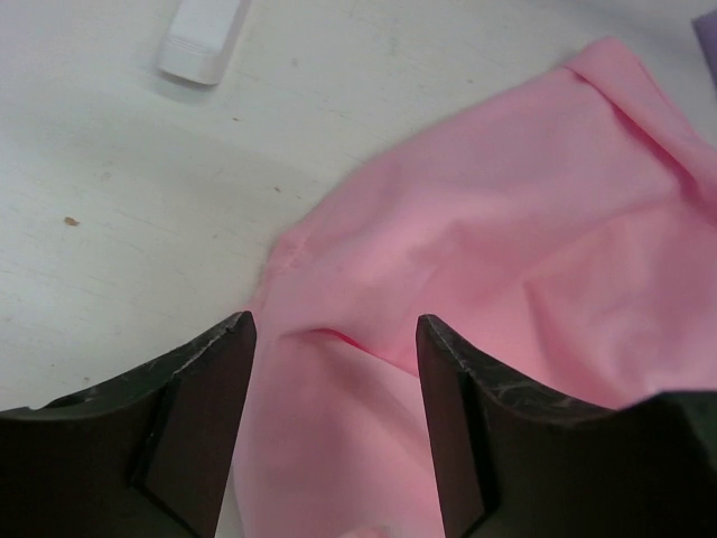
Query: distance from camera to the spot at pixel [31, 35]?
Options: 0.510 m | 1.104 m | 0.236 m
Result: 0.236 m
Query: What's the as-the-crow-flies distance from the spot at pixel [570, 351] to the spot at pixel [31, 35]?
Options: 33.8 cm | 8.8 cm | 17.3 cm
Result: 33.8 cm
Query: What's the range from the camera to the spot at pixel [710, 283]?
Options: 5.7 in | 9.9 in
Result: 9.9 in
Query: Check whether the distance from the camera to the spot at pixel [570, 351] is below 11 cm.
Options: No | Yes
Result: No
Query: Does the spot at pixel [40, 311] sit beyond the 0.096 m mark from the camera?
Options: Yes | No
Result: Yes
